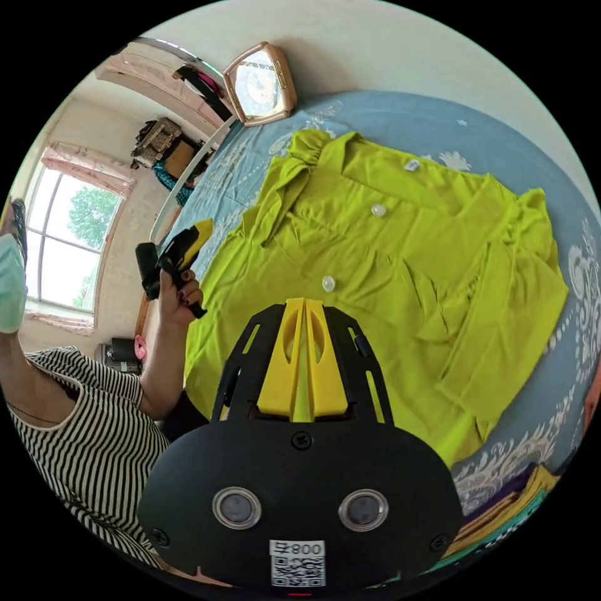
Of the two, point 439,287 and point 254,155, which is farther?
point 254,155

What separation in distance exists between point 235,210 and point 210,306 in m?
0.397

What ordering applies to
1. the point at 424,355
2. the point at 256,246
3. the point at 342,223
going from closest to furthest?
the point at 424,355 → the point at 342,223 → the point at 256,246

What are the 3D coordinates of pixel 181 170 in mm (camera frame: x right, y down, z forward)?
(-1991, -2206, 1927)

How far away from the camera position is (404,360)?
260 millimetres

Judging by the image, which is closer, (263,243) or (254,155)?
(263,243)

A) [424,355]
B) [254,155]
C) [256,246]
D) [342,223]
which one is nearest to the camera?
[424,355]

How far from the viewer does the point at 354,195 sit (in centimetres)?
35.8

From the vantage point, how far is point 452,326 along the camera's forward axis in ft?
0.731

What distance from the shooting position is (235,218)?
1.955 ft

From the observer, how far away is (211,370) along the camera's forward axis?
1.694 ft

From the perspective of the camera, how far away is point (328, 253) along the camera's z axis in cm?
36.7

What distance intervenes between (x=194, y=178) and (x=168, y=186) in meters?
0.811

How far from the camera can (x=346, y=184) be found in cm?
37.0

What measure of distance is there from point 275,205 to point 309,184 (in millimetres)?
109

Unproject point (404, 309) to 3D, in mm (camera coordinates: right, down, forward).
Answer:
(170, 4, 274)

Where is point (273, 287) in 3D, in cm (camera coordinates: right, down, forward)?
(-7.4, -4.8, 42.2)

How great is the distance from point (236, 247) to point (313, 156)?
0.355 m

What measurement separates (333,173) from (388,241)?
10.01 inches

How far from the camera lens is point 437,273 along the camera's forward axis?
25.2 centimetres

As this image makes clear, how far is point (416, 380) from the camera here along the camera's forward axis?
0.242 metres

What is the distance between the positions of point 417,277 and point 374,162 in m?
0.322

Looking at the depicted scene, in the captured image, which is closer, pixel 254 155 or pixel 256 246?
pixel 256 246
